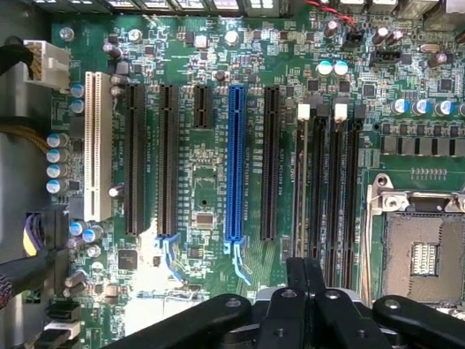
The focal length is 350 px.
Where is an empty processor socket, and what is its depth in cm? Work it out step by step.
Location: (427, 251)
Edges: (385, 256), (464, 260)
Span in the image = sqrt((464 - 385)^2 + (260 - 256)^2) = 79 px
Actual span: about 4.9 cm
Depth = focal length * actual span / span in the image = 350 * 4.9 / 79 = 21.7 cm
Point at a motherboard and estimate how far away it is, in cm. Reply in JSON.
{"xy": [206, 193], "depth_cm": 21.2}
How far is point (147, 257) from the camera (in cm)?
21.5
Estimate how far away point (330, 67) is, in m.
0.200
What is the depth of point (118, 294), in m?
0.216
